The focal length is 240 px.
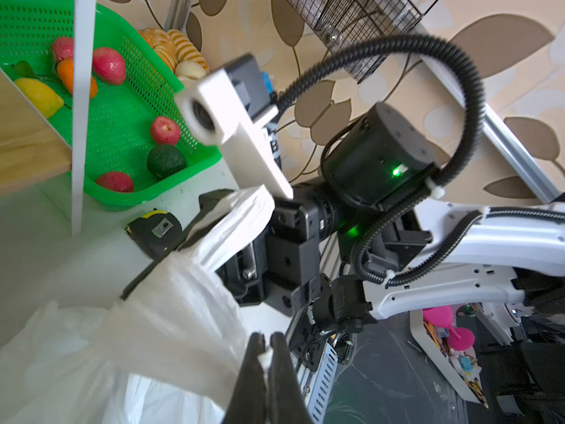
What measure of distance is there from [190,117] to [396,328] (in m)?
0.741

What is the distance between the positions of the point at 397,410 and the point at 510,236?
18.99 inches

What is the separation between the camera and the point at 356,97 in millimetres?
584

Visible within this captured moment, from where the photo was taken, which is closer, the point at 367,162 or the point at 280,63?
the point at 367,162

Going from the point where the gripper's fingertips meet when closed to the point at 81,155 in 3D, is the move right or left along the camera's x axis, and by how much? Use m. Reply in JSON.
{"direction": "left", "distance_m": 0.190}

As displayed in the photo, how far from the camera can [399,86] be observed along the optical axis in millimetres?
538

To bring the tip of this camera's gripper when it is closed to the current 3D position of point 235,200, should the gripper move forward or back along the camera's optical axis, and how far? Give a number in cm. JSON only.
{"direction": "forward", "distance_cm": 5.4}

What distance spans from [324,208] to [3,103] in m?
0.315

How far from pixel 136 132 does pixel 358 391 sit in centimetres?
67.5

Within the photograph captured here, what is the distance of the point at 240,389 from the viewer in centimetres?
6.4

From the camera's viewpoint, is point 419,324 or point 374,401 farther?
point 419,324

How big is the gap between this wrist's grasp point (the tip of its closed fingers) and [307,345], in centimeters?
41.4

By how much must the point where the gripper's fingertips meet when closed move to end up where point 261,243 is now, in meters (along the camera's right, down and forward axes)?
(-0.008, -0.031, 0.062)

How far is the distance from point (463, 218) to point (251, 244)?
232 millimetres

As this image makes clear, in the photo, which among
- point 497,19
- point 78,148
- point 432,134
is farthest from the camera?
point 432,134

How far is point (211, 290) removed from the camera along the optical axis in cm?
10.8

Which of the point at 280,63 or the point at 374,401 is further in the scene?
the point at 280,63

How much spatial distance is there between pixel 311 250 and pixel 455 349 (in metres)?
0.865

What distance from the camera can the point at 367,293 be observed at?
0.411 m

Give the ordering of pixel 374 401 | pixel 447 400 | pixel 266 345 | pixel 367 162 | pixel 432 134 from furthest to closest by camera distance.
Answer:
1. pixel 447 400
2. pixel 432 134
3. pixel 374 401
4. pixel 367 162
5. pixel 266 345

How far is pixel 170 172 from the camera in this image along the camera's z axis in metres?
0.410

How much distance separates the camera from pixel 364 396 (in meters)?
0.505

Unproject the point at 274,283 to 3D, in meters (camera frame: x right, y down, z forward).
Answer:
(-0.006, 0.044, 0.155)

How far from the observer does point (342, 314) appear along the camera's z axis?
0.421m

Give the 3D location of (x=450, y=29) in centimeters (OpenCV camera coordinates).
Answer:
(31.0, -31.7, 45.9)

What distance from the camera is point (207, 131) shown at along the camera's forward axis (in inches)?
5.48

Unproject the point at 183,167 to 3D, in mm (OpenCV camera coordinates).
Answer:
(-185, -77, 427)
